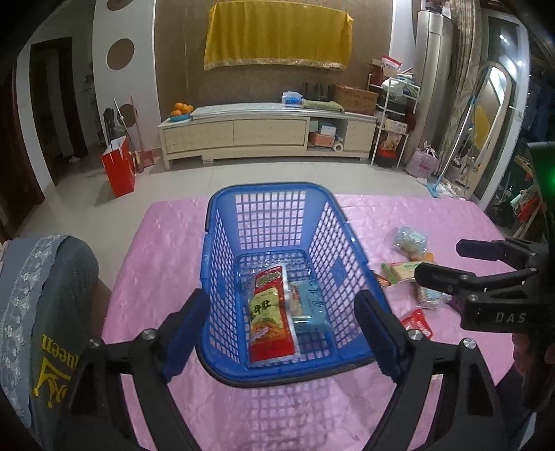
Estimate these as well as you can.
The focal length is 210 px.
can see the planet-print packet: N
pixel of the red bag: (118,169)
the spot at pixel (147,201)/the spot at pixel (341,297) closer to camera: The spot at pixel (341,297)
